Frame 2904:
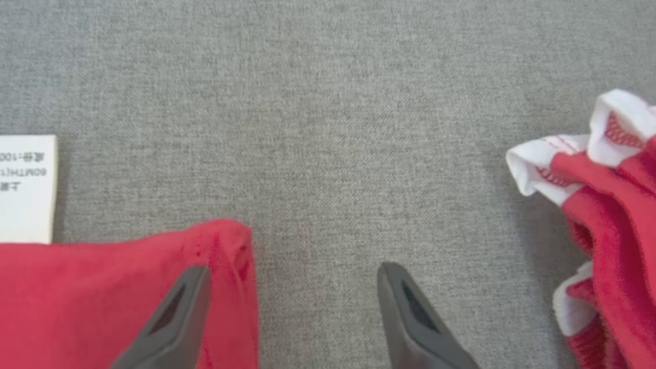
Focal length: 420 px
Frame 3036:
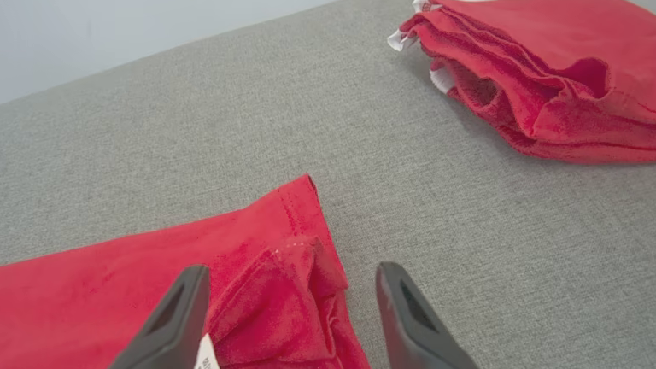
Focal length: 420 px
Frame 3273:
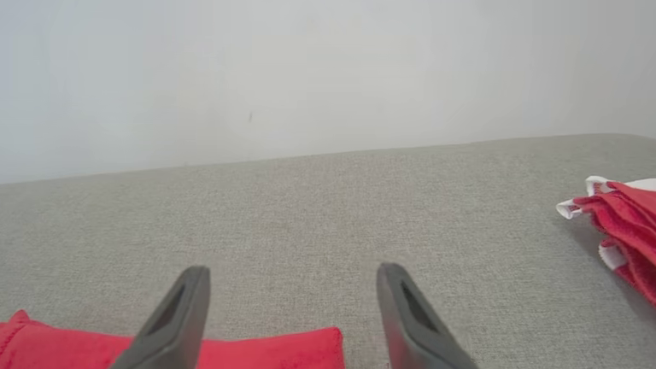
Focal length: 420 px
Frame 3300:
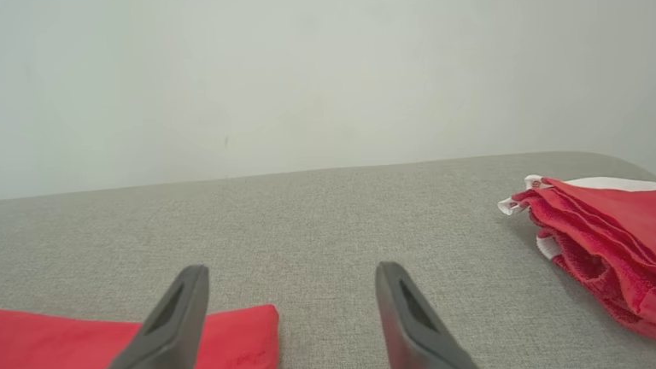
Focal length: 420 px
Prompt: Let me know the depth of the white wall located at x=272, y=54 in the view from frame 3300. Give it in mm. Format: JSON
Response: {"value_mm": 592}

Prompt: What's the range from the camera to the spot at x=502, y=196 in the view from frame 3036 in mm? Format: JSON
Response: {"value_mm": 207}

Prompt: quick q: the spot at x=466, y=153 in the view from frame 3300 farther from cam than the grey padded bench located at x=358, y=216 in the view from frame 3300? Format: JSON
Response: {"value": true}

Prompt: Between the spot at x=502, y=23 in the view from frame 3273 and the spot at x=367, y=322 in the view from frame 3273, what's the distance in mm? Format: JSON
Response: {"value_mm": 455}

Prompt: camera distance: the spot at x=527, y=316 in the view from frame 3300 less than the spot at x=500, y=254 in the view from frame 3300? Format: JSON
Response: {"value": true}

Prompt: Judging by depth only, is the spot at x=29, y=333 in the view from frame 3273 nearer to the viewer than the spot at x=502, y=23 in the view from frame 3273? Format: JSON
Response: {"value": true}

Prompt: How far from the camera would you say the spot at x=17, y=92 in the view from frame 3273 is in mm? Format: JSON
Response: {"value_mm": 600}

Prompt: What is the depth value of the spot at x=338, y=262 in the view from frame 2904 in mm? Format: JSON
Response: {"value_mm": 125}

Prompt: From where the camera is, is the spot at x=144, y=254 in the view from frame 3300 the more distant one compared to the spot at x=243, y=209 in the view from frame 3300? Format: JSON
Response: {"value": false}

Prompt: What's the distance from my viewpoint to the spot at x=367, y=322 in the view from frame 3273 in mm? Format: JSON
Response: {"value_mm": 246}

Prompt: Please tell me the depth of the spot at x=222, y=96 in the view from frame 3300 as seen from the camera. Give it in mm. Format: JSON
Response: {"value_mm": 610}

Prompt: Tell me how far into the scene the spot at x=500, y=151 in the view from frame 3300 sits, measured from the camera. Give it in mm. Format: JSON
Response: {"value_mm": 634}

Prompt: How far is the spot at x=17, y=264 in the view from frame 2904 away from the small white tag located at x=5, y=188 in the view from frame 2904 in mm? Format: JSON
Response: {"value_mm": 23}

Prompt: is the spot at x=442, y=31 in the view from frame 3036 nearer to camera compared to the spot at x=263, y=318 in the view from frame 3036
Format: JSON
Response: {"value": false}

